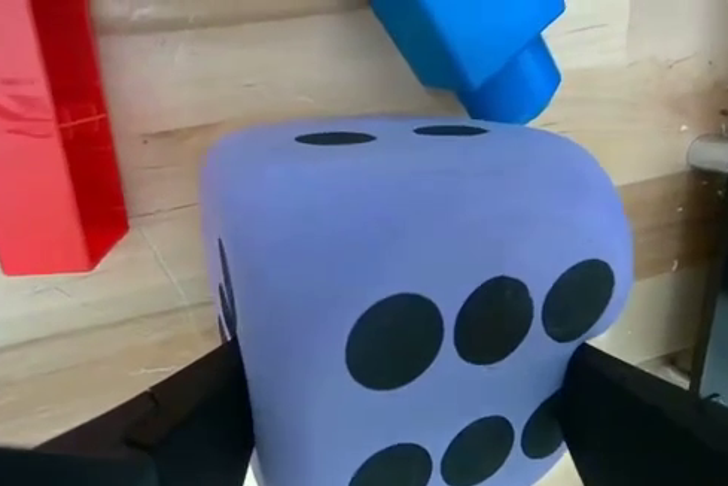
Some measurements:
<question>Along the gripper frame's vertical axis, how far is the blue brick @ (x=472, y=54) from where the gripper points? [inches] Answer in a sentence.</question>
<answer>For the arm to point straight at the blue brick @ (x=472, y=54), its up/down shift in the end effector's frame is 2.5 inches up.</answer>
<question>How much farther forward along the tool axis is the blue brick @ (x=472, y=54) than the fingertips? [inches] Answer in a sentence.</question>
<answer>The blue brick @ (x=472, y=54) lies ahead of the gripper tips, along the gripper axis, by 1.0 inches.</answer>
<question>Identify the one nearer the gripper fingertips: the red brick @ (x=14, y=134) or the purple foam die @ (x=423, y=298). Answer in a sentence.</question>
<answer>Among the red brick @ (x=14, y=134) and the purple foam die @ (x=423, y=298), the end effector's fingertips are closer to the purple foam die.</answer>
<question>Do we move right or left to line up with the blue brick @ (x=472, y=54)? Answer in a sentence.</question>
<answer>Relative to the end effector, the blue brick @ (x=472, y=54) falls on the right.</answer>
